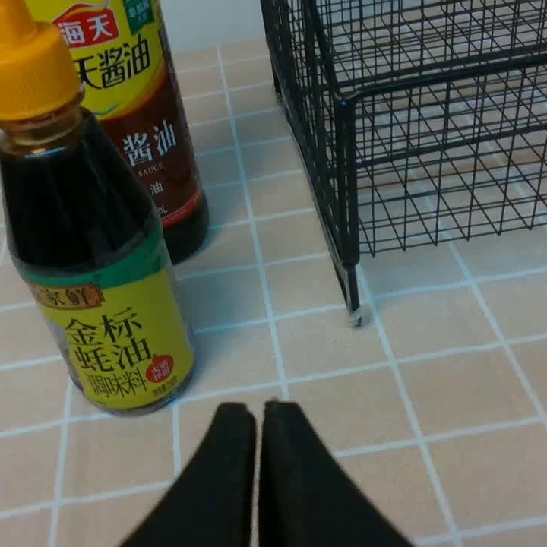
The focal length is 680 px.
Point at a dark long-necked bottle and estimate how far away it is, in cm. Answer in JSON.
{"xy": [153, 143], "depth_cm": 31.5}
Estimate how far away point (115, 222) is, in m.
0.23
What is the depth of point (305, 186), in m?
0.41
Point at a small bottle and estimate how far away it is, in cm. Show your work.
Pixel: (89, 251)
Edges: (5, 219), (142, 186)
Apparent span = sqrt((142 - 5)^2 + (219 - 186)^2) = 141 px
Real span: about 4.8 cm
Depth = focal length * real span / apparent span = 680 * 4.8 / 141 = 23.1 cm
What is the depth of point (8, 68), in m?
0.20
